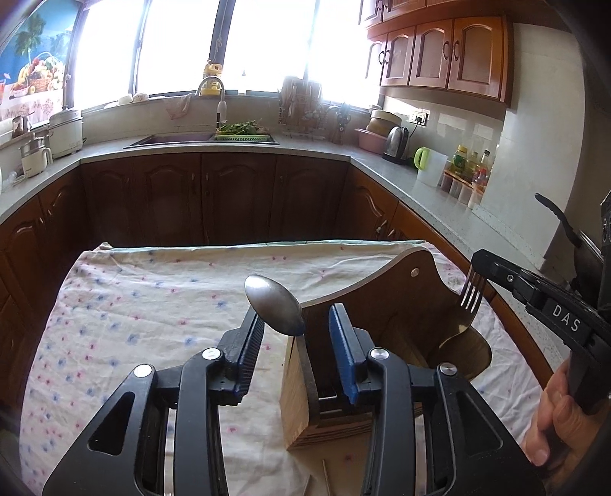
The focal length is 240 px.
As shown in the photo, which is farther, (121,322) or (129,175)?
(129,175)

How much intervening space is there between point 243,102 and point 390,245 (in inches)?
52.75

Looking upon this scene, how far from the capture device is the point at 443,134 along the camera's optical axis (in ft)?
3.42

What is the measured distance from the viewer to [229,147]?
95.6 cm

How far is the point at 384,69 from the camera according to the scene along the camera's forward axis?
1.06 m

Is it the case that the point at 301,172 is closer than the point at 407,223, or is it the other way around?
the point at 407,223

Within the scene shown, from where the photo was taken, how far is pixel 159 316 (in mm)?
264

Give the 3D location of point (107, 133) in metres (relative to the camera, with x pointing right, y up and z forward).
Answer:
(-1.335, 0.842, 1.136)

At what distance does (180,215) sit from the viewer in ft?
3.61

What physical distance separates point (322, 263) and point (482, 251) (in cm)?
28.4

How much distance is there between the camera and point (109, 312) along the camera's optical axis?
245mm

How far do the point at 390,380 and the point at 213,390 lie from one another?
58mm

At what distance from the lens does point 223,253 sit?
0.38m

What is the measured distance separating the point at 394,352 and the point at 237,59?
1.85 metres

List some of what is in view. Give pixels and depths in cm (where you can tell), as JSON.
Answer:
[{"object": "floral cloth", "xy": [152, 305], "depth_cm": 27.5}, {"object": "sink", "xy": [172, 139]}, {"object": "wooden utensil holder", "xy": [397, 305], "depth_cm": 14.1}, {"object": "metal spoon", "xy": [273, 305], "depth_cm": 9.6}, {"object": "kettle", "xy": [395, 143], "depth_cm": 114.0}, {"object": "fork", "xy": [467, 301], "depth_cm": 14.5}]

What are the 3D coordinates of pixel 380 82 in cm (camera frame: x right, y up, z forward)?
(54.2, 105.6, 113.2)

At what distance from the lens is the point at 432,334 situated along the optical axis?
0.16 meters

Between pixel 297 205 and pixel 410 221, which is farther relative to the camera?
pixel 297 205
